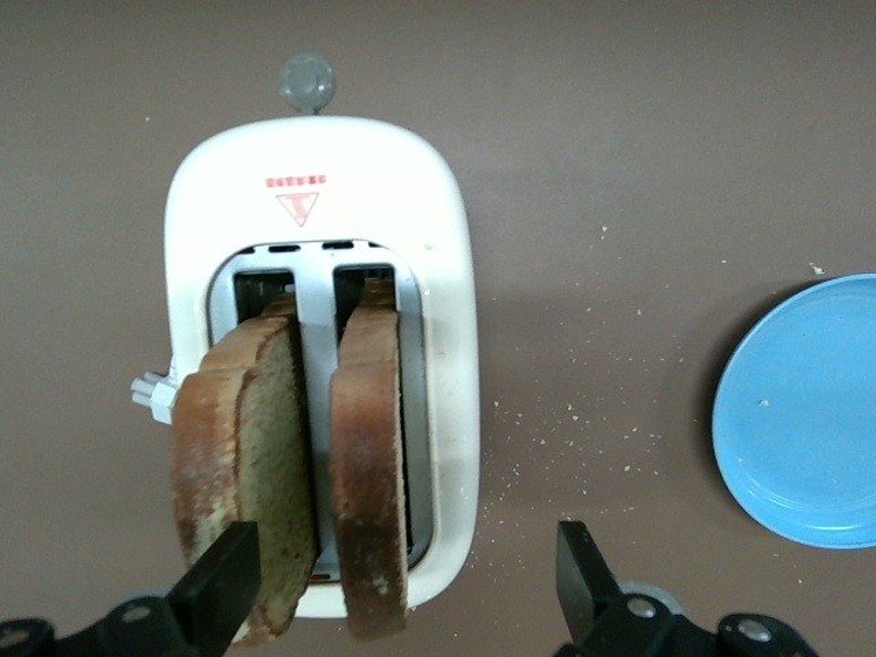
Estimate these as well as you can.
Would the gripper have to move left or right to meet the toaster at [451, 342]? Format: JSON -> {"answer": "right"}
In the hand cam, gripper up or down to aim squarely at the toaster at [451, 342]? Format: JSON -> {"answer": "up"}
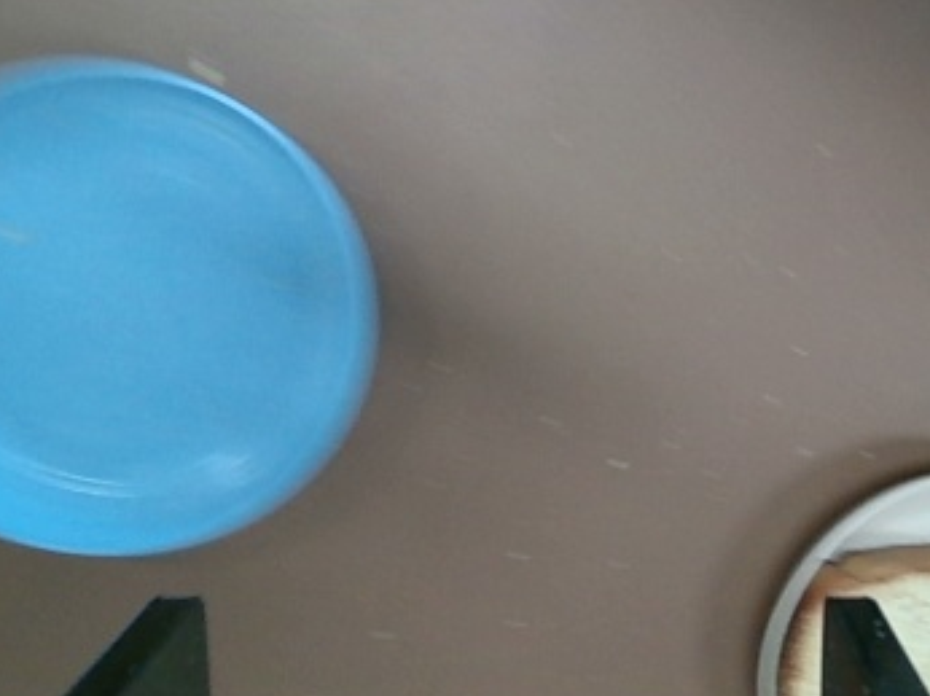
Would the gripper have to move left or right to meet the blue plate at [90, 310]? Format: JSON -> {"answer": "left"}
